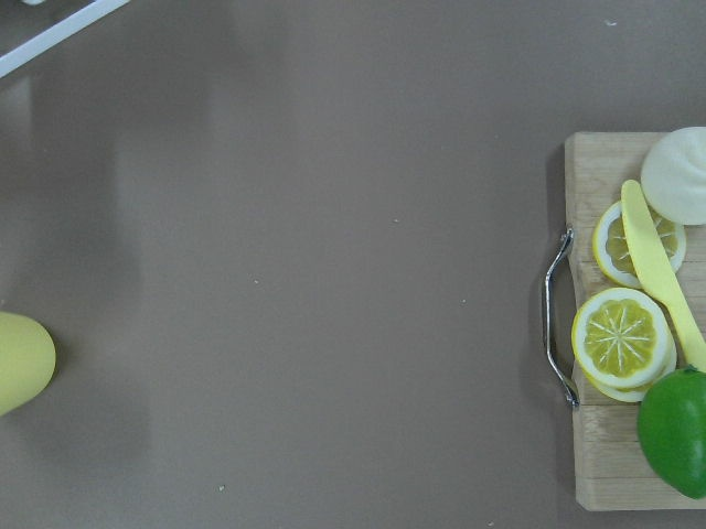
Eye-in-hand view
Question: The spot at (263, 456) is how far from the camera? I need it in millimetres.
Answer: 334 mm, roughly.

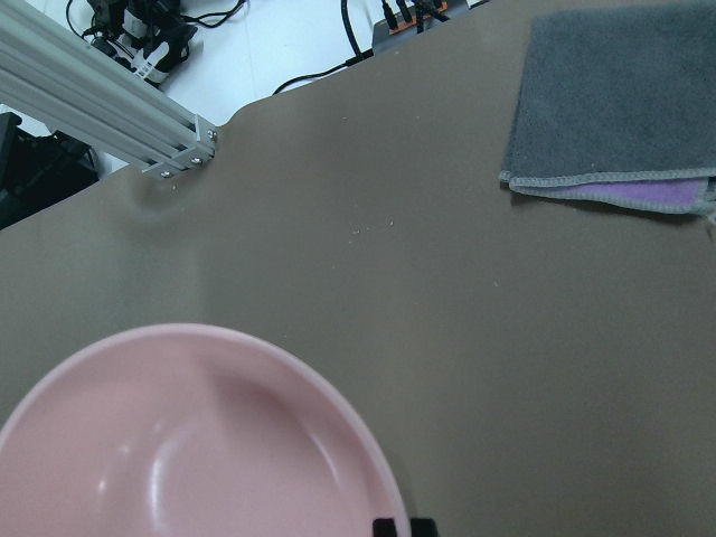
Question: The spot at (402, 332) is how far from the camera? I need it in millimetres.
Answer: 347 mm, roughly.

